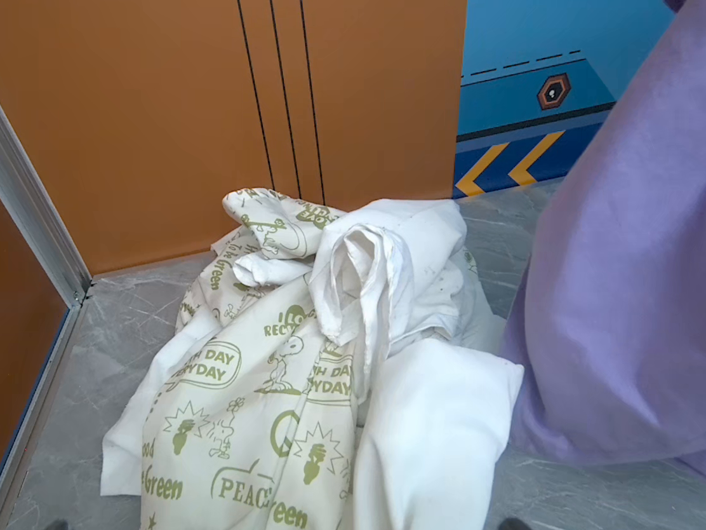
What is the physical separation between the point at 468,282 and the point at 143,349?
367mm

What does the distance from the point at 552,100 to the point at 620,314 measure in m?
0.478

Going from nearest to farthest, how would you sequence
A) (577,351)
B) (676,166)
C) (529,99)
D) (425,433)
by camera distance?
(425,433)
(676,166)
(577,351)
(529,99)

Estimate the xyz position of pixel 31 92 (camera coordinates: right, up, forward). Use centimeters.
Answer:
(-40.0, 20.0, 49.3)

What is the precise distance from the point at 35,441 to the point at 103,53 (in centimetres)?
42.3

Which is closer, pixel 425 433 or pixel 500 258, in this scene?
pixel 425 433

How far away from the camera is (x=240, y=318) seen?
0.341 meters

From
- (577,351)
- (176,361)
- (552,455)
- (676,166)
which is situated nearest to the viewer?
(676,166)

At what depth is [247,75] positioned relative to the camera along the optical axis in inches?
21.63

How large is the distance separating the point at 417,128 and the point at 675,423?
474 mm

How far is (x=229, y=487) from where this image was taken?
10.35 inches

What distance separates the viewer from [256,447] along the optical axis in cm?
27.3

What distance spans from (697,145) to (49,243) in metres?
0.693

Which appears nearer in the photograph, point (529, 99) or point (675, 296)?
point (675, 296)

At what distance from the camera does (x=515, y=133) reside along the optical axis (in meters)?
0.685

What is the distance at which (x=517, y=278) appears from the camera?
53.4 centimetres

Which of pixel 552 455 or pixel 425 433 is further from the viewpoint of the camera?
pixel 552 455

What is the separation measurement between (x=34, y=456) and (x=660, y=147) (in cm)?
54.2

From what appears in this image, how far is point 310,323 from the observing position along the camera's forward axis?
32.7 cm

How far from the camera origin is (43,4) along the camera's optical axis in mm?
454

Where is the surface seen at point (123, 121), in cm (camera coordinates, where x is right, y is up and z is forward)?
(-30.3, 17.6, 53.6)

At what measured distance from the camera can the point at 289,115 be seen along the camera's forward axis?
588 mm

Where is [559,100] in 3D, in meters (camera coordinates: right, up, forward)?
(0.284, 0.213, 0.676)
